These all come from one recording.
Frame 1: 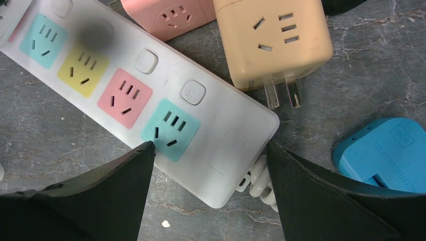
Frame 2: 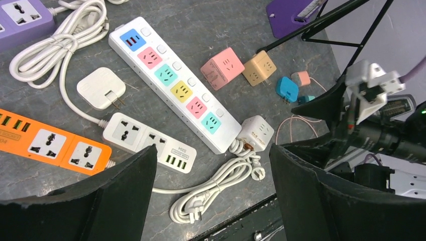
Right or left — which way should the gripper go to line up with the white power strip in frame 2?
left
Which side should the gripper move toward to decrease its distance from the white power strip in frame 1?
left
